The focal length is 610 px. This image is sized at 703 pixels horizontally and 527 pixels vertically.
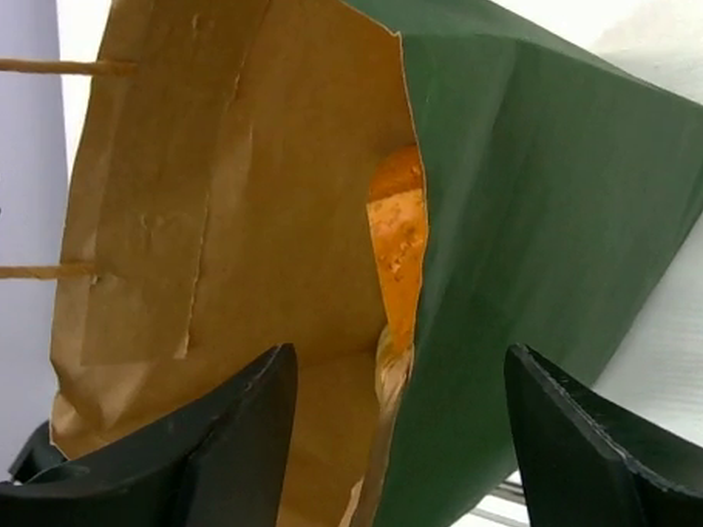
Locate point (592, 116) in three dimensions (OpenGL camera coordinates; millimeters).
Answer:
(67, 41, -163)

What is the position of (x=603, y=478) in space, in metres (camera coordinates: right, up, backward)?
(0.031, -0.026, -0.073)

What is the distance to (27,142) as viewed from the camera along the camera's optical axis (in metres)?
0.833

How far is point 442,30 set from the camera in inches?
4.49

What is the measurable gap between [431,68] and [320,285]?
0.198m

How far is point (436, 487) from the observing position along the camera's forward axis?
16.6cm

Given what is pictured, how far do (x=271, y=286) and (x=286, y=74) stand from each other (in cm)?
9.5

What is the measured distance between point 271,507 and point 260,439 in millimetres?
18

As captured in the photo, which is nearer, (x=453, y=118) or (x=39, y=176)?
(x=453, y=118)

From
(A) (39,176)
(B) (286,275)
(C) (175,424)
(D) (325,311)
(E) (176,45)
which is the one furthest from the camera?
(A) (39,176)

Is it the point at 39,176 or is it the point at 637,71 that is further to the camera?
the point at 39,176

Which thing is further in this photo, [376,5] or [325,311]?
[325,311]

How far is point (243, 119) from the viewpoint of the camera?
0.244m

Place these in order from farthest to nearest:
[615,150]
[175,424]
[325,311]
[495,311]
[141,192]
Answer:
[325,311]
[141,192]
[615,150]
[495,311]
[175,424]

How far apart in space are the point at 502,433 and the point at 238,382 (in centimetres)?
11.1

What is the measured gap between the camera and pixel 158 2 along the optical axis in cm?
19.3

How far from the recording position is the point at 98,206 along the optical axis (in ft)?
0.720

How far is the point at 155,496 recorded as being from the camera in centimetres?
6.4

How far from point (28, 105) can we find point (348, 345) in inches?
27.67

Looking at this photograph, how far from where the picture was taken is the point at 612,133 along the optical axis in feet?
0.583

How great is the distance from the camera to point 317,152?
0.873 ft

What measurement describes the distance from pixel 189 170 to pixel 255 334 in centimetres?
8.4

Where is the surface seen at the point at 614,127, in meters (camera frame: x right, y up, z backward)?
(0.080, 0.041, -0.177)
